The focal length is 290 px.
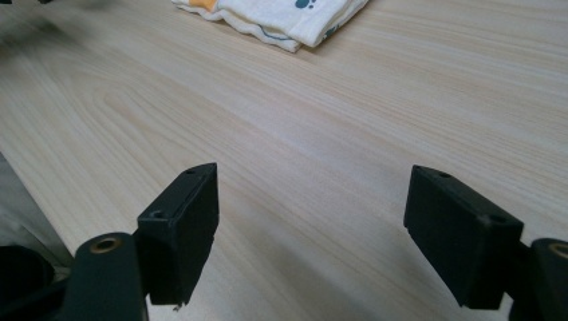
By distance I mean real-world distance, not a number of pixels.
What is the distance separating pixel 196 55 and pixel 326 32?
93 mm

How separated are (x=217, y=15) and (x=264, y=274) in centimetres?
18.6

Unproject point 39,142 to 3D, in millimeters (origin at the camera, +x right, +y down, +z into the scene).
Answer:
(-162, -12, 191)

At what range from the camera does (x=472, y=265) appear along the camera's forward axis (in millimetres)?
65

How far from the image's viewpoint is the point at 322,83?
0.168 metres

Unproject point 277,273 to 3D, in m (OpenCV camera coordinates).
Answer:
(-0.002, 0.046, 0.117)

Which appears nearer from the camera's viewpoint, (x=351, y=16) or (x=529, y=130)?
(x=529, y=130)

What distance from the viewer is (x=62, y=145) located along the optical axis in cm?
18.6

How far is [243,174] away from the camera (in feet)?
0.479

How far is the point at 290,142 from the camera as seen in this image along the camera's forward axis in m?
0.150

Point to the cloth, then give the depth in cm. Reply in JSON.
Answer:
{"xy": [295, 16], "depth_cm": 18.6}

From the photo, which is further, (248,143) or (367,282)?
(248,143)

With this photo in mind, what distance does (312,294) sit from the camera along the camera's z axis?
11.0 centimetres

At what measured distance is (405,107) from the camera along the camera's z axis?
14.8 cm

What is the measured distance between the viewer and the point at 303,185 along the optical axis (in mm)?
136

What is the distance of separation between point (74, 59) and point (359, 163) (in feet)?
0.818

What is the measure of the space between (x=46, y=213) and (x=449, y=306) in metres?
0.198
